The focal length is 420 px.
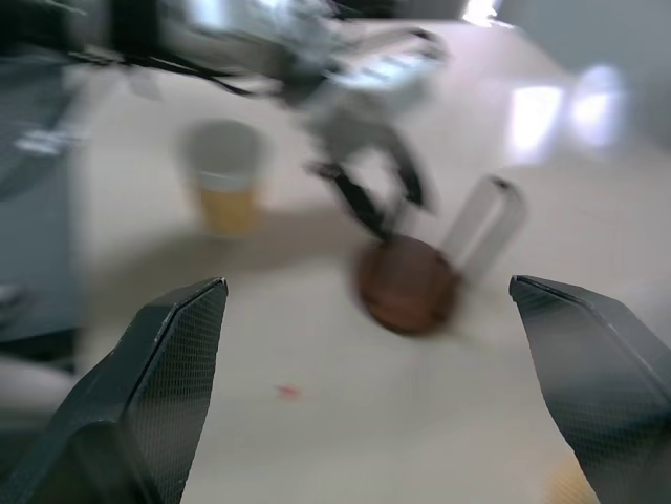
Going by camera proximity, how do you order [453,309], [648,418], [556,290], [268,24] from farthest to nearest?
1. [453,309]
2. [268,24]
3. [556,290]
4. [648,418]

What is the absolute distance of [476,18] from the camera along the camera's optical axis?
842mm

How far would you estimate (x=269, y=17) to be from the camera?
0.253m

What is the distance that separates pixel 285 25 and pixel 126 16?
0.094m

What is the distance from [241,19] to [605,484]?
271 mm

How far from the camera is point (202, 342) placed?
0.086m

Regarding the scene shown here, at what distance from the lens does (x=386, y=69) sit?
0.273 m

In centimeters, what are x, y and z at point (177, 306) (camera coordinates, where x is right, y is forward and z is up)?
(-2.9, 7.8, -1.0)

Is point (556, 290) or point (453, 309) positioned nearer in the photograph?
point (556, 290)

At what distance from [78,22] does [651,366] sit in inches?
11.70

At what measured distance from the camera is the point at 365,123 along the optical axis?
28.4cm

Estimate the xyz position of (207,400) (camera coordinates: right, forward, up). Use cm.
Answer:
(-2.6, 8.8, -3.2)

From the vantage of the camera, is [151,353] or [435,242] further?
[435,242]

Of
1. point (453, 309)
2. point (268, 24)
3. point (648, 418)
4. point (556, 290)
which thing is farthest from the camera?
point (453, 309)

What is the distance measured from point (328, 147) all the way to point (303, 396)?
18.0cm

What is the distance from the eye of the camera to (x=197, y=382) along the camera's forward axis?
0.083m

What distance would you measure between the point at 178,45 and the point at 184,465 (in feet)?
0.825

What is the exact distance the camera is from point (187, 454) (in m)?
0.076

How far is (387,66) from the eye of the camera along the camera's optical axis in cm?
27.5

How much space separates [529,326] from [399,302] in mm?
269

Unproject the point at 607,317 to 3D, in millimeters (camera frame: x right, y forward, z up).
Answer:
(49, 72, -12)

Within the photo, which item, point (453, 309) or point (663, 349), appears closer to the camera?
point (663, 349)

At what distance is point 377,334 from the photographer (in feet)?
1.122
